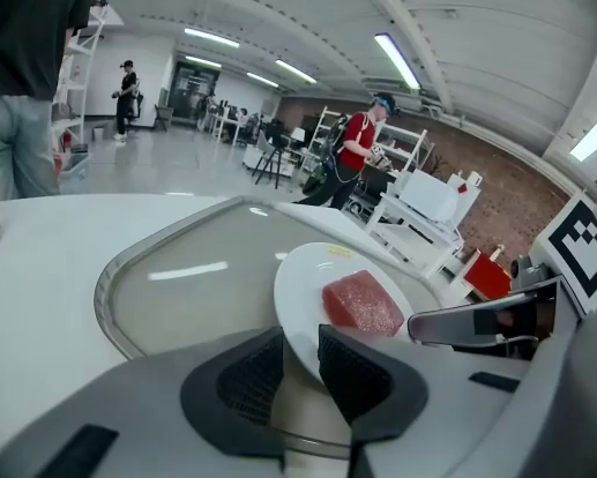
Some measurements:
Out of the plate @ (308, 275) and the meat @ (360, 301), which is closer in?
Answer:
The meat
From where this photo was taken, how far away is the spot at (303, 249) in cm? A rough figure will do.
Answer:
Approximately 18 centimeters
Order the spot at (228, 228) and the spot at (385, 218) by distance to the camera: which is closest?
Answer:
The spot at (228, 228)
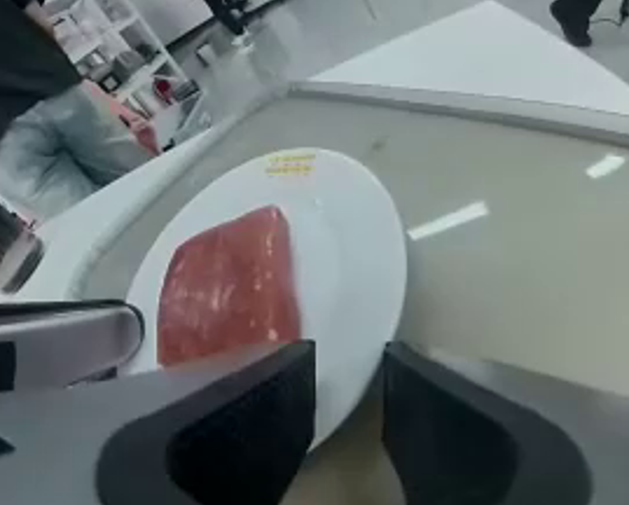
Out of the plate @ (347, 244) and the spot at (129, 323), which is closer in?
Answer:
The plate @ (347, 244)
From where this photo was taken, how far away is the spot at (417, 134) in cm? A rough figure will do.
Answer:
Approximately 18 centimeters
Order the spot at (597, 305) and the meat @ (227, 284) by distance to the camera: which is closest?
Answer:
The spot at (597, 305)
